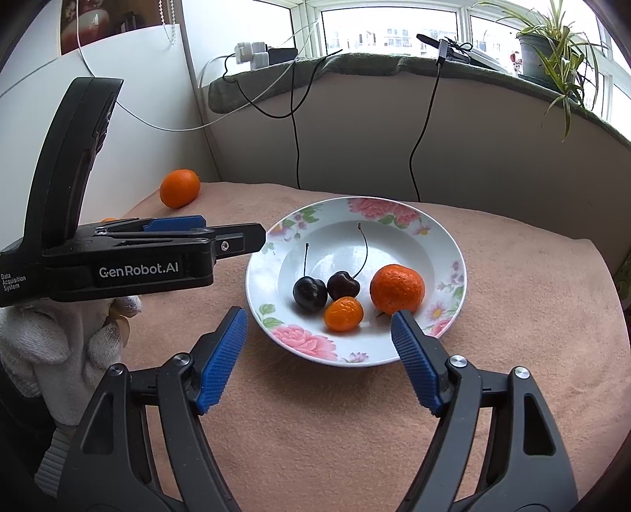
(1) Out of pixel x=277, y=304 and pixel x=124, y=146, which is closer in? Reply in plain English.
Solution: Of the two, pixel x=277, y=304 and pixel x=124, y=146, the one nearest the camera is pixel x=277, y=304.
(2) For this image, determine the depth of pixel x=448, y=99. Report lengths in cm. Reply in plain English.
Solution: From the lens, pixel x=448, y=99 is about 28.6 cm away.
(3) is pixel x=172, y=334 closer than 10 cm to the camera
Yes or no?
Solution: No
